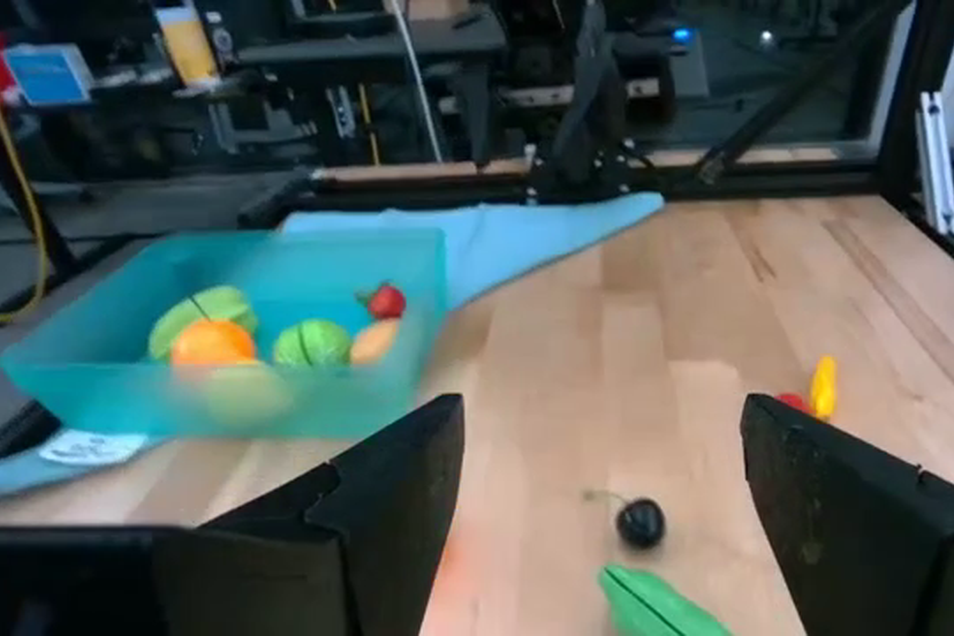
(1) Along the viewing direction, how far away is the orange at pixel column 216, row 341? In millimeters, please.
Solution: about 394 millimetres
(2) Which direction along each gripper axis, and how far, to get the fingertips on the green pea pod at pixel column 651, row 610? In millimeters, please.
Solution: 30 millimetres to the right / 136 millimetres down / 84 millimetres forward
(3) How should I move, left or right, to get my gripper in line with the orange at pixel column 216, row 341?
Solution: left
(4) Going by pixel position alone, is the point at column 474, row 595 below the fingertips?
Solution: yes
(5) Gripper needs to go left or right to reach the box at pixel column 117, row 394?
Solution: left
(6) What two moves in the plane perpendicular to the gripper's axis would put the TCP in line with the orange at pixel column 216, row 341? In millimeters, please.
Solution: 244 millimetres to the left / 91 millimetres down
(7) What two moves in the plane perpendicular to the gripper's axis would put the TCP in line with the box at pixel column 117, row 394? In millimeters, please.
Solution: 283 millimetres to the left / 107 millimetres down
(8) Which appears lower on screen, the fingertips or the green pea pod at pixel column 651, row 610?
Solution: the green pea pod at pixel column 651, row 610
